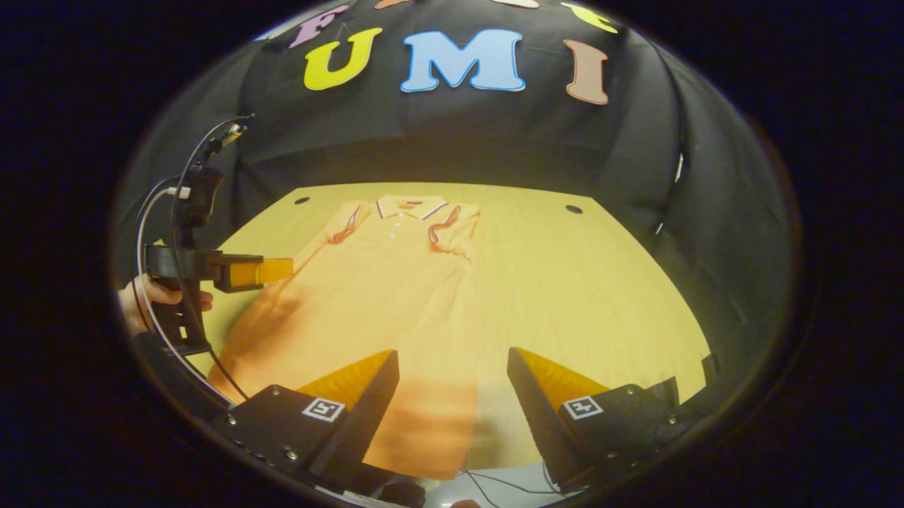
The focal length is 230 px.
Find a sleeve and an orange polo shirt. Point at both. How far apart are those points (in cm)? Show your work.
Sleeve: pixel (450, 231), depth ≈ 40.9 cm
Orange polo shirt: pixel (378, 295), depth ≈ 30.4 cm
Offset across the image ≈ 15.3 cm
Depth offset = 40.9 - 30.4 = 10.5 cm
Straight-line distance = √(offset across the image² + depth offset²) = √(15.3² + 10.5²) = 18.6 cm
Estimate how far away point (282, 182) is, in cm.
67.6
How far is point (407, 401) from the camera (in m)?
0.187
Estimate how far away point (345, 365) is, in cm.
21.2
